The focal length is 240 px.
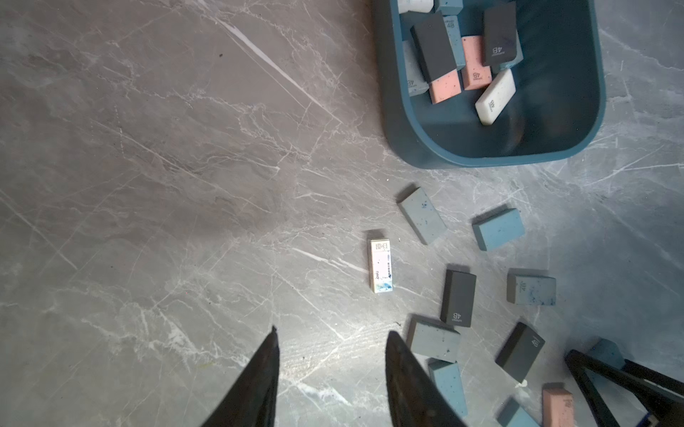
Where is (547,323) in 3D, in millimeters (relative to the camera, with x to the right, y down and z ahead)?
(213, 107, 239)

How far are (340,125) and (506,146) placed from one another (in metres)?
0.163

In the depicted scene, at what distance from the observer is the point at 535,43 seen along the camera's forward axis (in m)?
0.216

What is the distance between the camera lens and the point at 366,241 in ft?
0.711

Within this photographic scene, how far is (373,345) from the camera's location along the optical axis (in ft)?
0.699

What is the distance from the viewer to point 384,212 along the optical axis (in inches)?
8.67

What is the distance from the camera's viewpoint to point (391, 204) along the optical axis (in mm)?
221

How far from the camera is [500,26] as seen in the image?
212mm

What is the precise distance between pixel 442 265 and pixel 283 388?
0.173 m

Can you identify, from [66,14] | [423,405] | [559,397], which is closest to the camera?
[423,405]

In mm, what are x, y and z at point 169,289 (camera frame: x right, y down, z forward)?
(-132, 60, 192)

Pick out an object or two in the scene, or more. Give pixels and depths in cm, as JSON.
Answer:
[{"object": "white sleeved eraser", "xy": [380, 265], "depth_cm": 20.5}]

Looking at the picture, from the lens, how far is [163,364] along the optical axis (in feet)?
0.619

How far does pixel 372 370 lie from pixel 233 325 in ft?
0.412

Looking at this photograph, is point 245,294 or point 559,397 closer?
point 245,294

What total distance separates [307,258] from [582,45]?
26.9 cm

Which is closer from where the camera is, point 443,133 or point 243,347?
point 243,347

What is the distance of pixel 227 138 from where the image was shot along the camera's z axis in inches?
8.01
